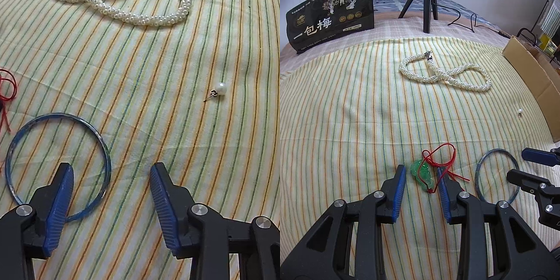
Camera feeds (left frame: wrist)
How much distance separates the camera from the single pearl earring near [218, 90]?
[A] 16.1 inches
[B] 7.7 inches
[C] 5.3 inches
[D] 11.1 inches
[C]

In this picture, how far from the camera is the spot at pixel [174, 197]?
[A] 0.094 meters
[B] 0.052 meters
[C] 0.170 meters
[A]

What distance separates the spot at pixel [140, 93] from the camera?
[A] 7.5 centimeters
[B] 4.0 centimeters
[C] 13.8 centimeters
[C]

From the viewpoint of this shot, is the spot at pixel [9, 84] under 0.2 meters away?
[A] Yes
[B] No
[A]

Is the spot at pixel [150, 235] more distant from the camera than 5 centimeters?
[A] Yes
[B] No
[A]

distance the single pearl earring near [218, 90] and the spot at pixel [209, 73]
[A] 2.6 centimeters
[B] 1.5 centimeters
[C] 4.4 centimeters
[B]

